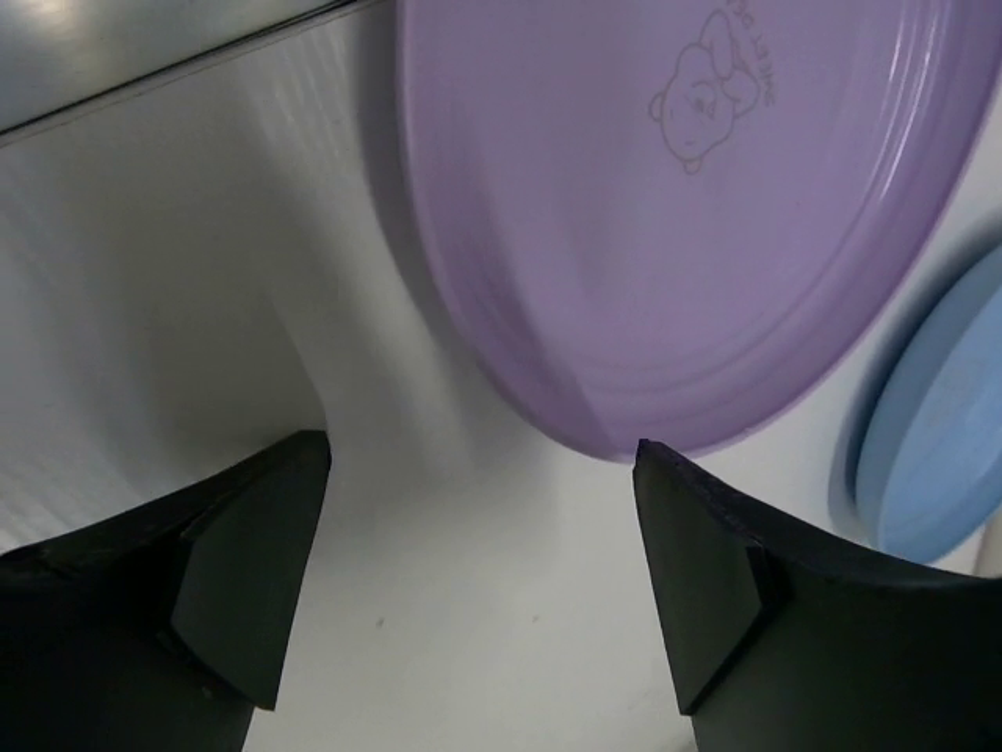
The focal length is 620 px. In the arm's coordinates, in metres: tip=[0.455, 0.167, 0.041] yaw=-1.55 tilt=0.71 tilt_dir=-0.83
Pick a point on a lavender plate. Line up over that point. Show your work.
Lavender plate: at (677, 199)
Where the gripper would land: (438, 417)
Gap right in the picture ≈ 0.076 m
Gap up in the picture ≈ 0.051 m
Picture right, in the arm's axes = (cos(yaw), sin(yaw)) = (cos(-1.55), sin(-1.55)) = (0.021, -1.000)
Picture up, in the arm's axes = (-sin(yaw), cos(yaw)) = (1.000, 0.021)
Move = gap right × picture right + gap up × picture up = 0.076 × (0.021, -1.000) + 0.051 × (1.000, 0.021) = (0.053, -0.075) m
New position = tip + move = (0.455, 0.167) + (0.053, -0.075) = (0.508, 0.092) m
Length of the move = √(0.053² + (-0.075)²) = 0.092 m
Lined up before the move (within 0.02 m)? 0.092 ≥ 0.02, so no
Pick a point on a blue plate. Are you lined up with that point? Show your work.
Blue plate: at (930, 458)
Where the gripper would land: (438, 417)
Gap right in the picture ≈ 0.299 m
Gap up in the picture ≈ -0.106 m
Picture right, in the arm's axes = (cos(yaw), sin(yaw)) = (cos(-1.55), sin(-1.55)) = (0.021, -1.000)
Picture up, in the arm's axes = (-sin(yaw), cos(yaw)) = (1.000, 0.021)
Move = gap right × picture right + gap up × picture up = 0.299 × (0.021, -1.000) + (-0.106) × (1.000, 0.021) = (-0.100, -0.301) m
New position = tip + move = (0.455, 0.167) + (-0.100, -0.301) = (0.355, -0.134) m
Length of the move = √((-0.100)² + (-0.301)²) = 0.317 m
Lined up (within 0.02 m)? 0.317 ≥ 0.02, so no
